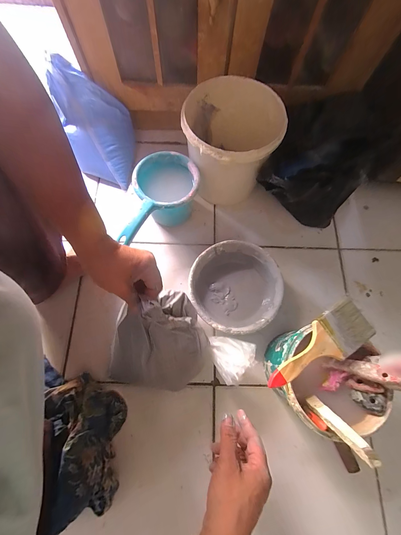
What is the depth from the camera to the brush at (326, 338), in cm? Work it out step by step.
Edges: (268, 387), (362, 314)
Actual span across the view ≈ 18.0 cm
Apparent span = √((362 - 268)² + (387 - 314)²) = 119 px
Focal length ≈ 230 px
Depth = focal length · actual span / apparent span = 230 · 18.0 / 119 = 34.8 cm
